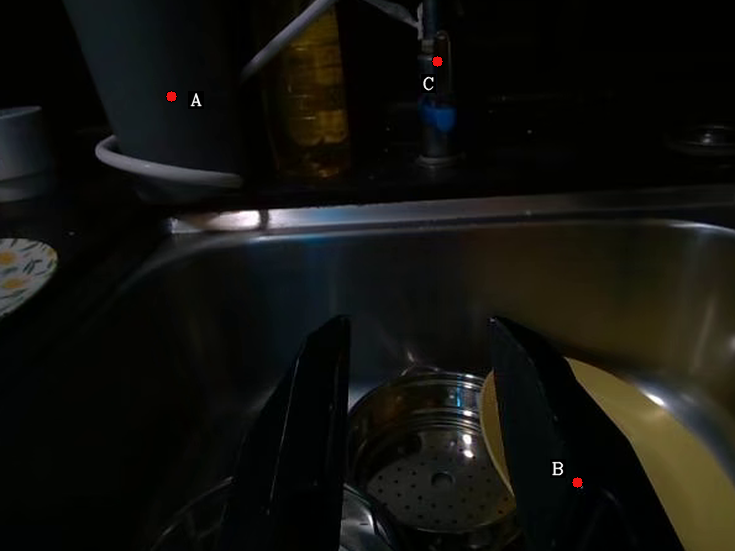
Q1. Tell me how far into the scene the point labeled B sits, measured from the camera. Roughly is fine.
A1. Close to 67 mm.

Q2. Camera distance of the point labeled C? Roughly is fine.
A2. I'd say 397 mm.

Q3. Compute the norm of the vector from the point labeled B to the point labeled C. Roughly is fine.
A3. Roughly 389 mm.

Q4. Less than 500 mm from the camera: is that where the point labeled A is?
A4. yep

